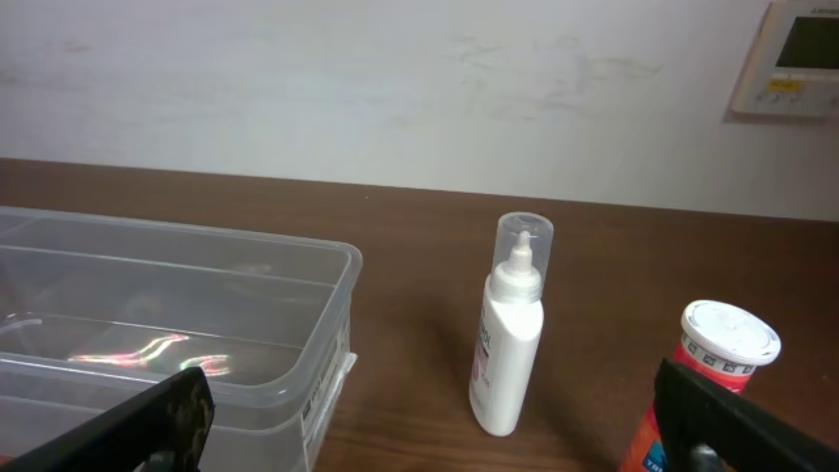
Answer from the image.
By how much should the gripper move forward to bring its tips level with the white bottle (meters)? Round it.
Answer:
0.12
Gripper pointing at the white bottle with under 0.04 meters of offset from its axis?
Answer:
no
